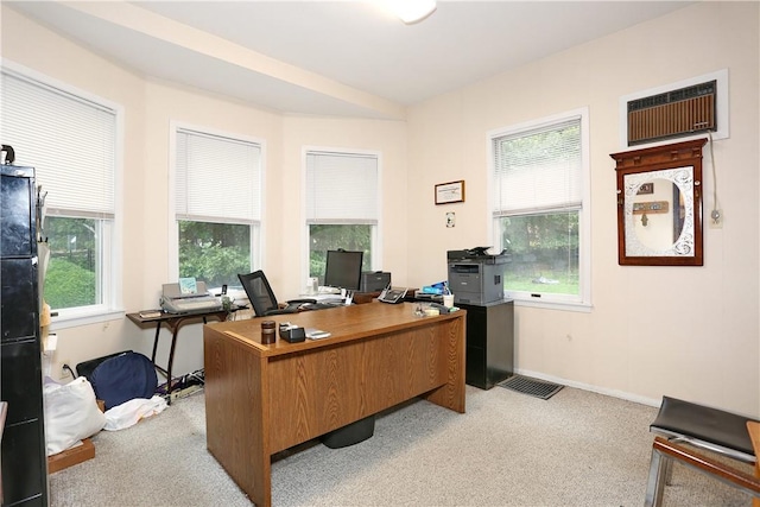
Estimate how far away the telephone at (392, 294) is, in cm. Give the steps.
Edge pixels: (377, 300), (408, 289)
True size parallel to the image plane ≈ 27.7 cm
Size in pixels = √((408 − 377)² + (300 − 289)²) = 33 px
Focal length ≈ 370 px
Depth = focal length × true size ÷ size in pixels = 370 × 27.7 ÷ 33 = 310.6 cm
